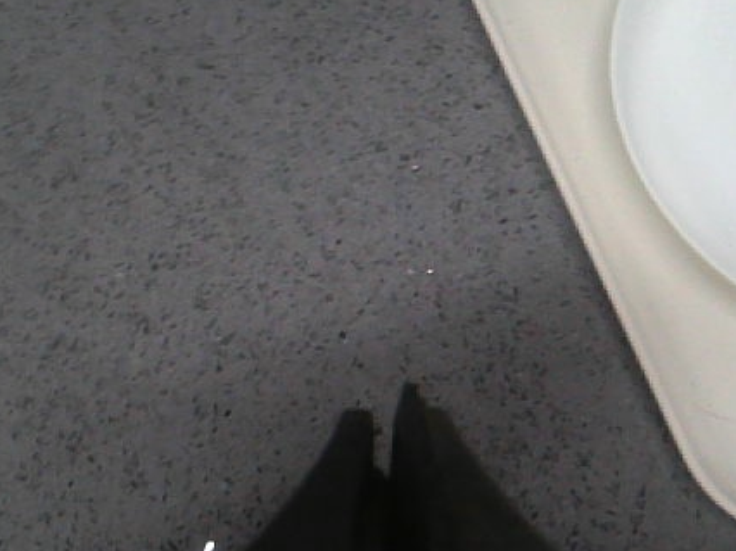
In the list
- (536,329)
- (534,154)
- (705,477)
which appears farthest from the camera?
(534,154)

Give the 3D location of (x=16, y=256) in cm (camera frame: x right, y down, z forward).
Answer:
(-11.9, -0.6, 29.3)

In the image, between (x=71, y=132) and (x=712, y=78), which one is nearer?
(x=712, y=78)

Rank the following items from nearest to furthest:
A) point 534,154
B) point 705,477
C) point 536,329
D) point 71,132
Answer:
point 705,477 < point 536,329 < point 534,154 < point 71,132

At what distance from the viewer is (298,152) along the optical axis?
0.294 m

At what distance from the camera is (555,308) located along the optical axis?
0.869 feet

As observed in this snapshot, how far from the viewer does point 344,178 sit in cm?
28.9

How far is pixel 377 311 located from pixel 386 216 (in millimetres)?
33

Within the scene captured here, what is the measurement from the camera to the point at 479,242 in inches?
10.83

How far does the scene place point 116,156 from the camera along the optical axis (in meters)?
0.302

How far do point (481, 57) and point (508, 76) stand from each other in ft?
0.042

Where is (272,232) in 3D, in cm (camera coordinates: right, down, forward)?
(-3.2, -1.4, 28.5)

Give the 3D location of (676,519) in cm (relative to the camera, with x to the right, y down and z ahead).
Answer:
(8.8, 6.9, 23.9)

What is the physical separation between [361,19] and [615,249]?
126 mm

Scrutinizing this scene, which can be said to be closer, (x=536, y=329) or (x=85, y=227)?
(x=536, y=329)

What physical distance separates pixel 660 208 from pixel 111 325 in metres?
0.177

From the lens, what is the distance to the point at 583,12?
0.298 metres

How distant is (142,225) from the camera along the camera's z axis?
291 mm

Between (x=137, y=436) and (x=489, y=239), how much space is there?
0.127 metres

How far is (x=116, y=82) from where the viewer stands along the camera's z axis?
1.027ft

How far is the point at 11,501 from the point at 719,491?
20.8 cm

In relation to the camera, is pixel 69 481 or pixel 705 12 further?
pixel 705 12

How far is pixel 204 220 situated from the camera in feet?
0.950
